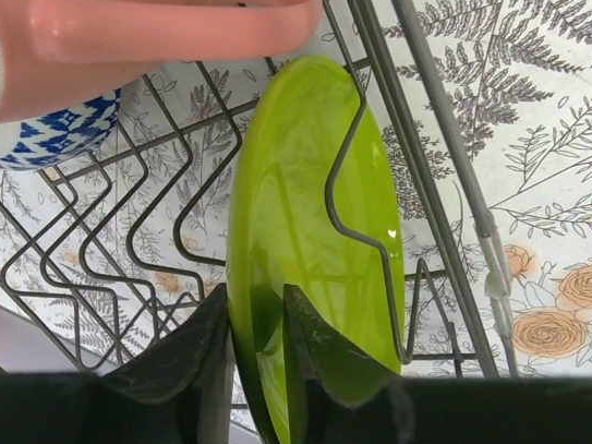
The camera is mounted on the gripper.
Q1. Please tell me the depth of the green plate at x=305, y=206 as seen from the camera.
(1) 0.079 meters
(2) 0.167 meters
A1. 2

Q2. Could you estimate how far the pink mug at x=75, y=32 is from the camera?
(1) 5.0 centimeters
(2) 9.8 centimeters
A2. 2

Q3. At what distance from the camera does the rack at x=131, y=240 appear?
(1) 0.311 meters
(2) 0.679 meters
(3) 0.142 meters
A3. 1

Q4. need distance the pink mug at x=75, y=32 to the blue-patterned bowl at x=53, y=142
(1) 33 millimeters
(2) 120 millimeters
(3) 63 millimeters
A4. 2

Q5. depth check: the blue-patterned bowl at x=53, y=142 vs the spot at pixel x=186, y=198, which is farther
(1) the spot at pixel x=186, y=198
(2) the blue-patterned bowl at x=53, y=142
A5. 1

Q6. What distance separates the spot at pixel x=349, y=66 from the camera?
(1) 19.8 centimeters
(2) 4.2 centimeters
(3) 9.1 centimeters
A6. 1

